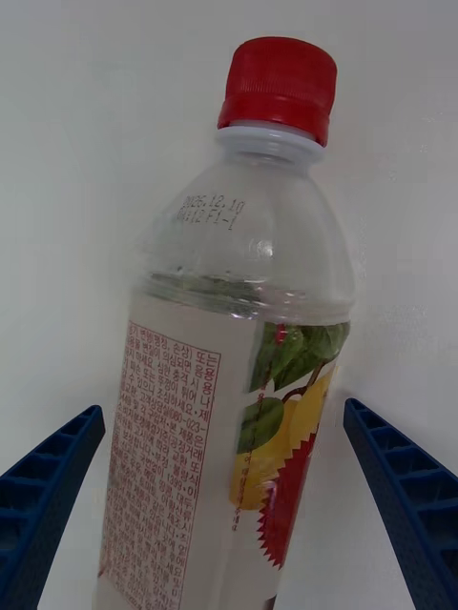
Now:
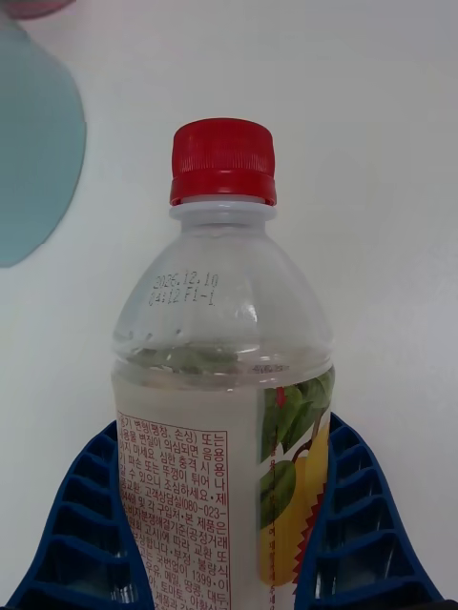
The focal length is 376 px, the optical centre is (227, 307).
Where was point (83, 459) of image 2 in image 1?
on the gripper
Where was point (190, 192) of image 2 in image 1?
moved
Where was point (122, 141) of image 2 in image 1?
out of view
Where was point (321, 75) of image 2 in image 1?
out of view
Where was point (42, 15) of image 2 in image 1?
out of view
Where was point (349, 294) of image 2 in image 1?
hidden
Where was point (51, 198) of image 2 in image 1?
out of view
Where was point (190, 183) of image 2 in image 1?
moved
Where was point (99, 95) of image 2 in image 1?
out of view
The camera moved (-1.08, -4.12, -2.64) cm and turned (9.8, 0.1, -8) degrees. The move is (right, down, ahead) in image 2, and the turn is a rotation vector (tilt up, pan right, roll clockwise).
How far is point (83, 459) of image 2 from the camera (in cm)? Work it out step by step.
Match in image 1: it moves with the camera, so can't triangulate
Estimated depth ~ 10.6 cm
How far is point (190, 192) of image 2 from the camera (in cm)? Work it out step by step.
Match in image 1: it moved, so can't triangulate
Estimated depth ~ 10.6 cm
